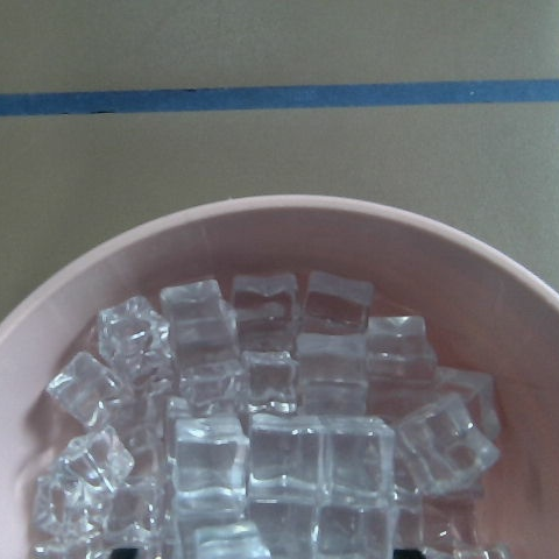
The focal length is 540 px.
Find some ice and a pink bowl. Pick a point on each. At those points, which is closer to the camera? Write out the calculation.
Ice: at (264, 299), depth: about 19.0 cm
Pink bowl: at (497, 320), depth: about 15.9 cm
Comparison: 15.9 < 19.0
Answer: pink bowl
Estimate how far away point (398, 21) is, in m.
0.241
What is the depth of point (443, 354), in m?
0.188
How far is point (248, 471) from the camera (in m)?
0.174
